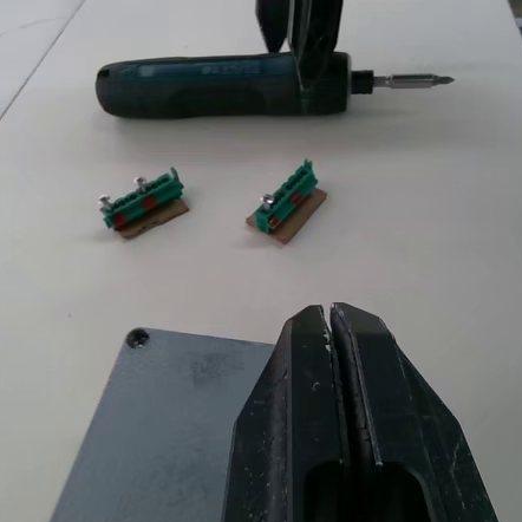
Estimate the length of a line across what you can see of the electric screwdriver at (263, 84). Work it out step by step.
True size ≈ 23.6 cm
Edges: (96, 88), (451, 80)
Size in pixels = √((451 − 96)² + (88 − 80)²) = 355 px
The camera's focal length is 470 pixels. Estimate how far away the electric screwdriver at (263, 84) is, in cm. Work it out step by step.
Distance from the camera = focal length × true size / size in pixels = 470 × 23.6 / 355 = 31.2 cm
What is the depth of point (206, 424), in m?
0.14
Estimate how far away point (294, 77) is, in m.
0.29
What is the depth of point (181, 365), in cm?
15.3
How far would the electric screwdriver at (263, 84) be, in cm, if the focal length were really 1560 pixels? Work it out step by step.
Distance from the camera = focal length × true size / size in pixels = 1560 × 23.6 / 355 = 103.7 cm
